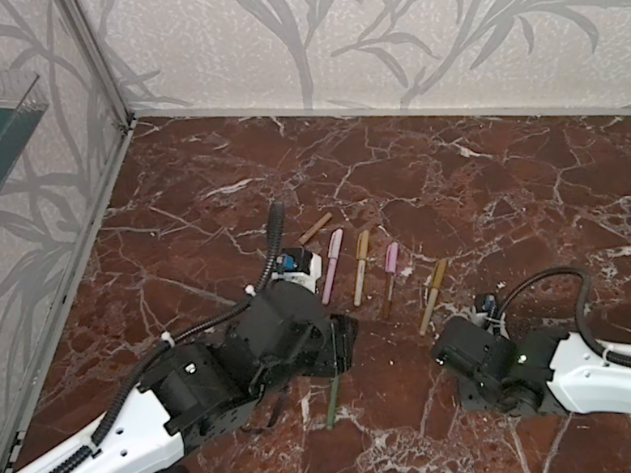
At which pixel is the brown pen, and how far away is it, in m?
(323, 220), 1.068 m
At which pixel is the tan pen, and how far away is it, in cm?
(364, 237), 103.8 cm
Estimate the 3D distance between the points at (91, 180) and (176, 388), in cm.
76.8
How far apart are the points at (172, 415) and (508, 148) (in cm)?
84.3
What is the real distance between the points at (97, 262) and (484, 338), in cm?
69.0
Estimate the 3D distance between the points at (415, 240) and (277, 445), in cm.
39.4
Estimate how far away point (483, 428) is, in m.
0.842
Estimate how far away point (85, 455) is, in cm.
47.0
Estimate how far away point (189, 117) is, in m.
1.238
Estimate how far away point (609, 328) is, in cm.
94.8
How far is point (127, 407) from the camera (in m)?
0.506
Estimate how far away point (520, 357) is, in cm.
62.6
